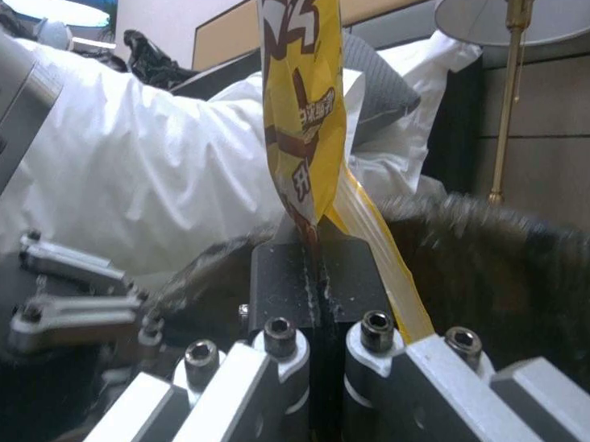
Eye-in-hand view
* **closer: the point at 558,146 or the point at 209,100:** The point at 209,100
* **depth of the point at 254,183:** 0.553 m
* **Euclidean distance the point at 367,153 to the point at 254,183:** 0.366 m
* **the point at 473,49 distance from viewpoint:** 0.955 m
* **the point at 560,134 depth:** 0.868 m
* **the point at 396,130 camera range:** 0.879 m
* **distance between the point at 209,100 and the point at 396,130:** 0.435 m
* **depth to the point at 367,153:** 0.845 m
